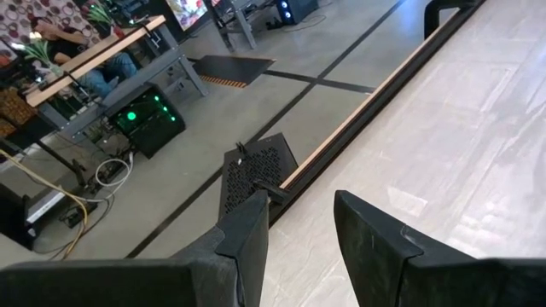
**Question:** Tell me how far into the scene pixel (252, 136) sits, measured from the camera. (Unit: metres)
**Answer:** 2.083 metres

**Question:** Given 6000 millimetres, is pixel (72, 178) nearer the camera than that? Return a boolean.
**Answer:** true

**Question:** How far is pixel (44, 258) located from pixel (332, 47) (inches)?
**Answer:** 114.2 inches

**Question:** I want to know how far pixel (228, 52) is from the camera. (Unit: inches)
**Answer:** 140.9 inches

